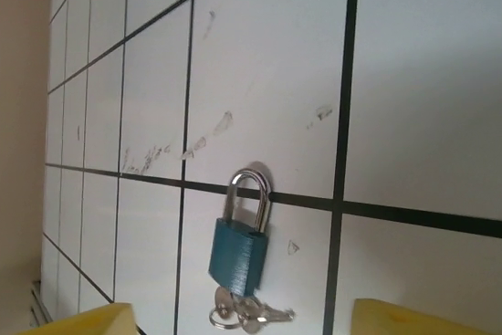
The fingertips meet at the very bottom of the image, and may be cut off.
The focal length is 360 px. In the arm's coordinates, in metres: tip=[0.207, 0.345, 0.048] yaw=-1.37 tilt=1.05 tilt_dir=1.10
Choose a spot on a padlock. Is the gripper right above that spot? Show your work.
Padlock: pixel (239, 243)
Going straight down, the gripper lands at: (332, 301)
Offset right in the image ≈ -0.035 m
Offset up in the image ≈ 0.017 m
Image right, in the arm's axes = (cos(yaw), sin(yaw)) = (cos(-1.37), sin(-1.37)) = (0.199, -0.980)
Image up, in the arm's axes = (-sin(yaw), cos(yaw)) = (0.980, 0.199)
Move = offset right · image right + offset up · image up = -0.035 · (0.199, -0.980) + 0.017 · (0.980, 0.199) = (0.010, 0.038) m
New position = tip + move = (0.207, 0.345) + (0.010, 0.038) = (0.217, 0.383) m
Distance to move = √(0.010² + 0.038²) = 0.039 m
Lined up (within 0.02 m)? 0.039 ≥ 0.02, so no
